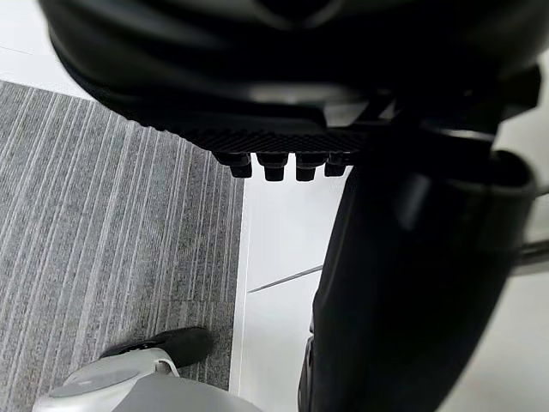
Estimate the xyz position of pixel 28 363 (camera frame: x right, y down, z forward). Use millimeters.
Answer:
(-451, 254, 440)

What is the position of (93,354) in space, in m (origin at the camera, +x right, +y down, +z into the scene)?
(-0.360, 0.256, 0.482)

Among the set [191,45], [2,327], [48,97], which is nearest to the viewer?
[191,45]

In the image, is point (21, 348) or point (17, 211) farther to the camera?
point (17, 211)

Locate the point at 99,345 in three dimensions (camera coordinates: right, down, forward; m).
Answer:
(-0.354, 0.242, 0.491)

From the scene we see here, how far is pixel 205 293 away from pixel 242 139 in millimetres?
580

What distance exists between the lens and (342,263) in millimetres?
60

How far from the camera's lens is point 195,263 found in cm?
60.2

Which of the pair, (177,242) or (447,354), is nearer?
(447,354)

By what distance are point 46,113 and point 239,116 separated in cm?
76.6

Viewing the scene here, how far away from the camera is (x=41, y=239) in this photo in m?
0.50

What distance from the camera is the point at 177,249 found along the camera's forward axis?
1.953 ft

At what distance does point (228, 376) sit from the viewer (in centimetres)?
56.0

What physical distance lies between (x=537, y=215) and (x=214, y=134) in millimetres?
124

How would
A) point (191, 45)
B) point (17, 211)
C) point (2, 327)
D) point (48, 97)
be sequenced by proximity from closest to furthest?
point (191, 45) < point (2, 327) < point (17, 211) < point (48, 97)

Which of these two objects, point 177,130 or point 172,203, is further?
point 172,203

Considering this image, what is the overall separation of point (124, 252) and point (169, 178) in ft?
0.66

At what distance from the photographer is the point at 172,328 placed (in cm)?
54.6

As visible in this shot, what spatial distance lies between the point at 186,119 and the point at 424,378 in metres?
0.08

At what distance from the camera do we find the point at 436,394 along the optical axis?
0.06 meters

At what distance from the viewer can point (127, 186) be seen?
23.34 inches

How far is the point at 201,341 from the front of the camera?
1.818ft

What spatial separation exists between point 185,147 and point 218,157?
640 millimetres
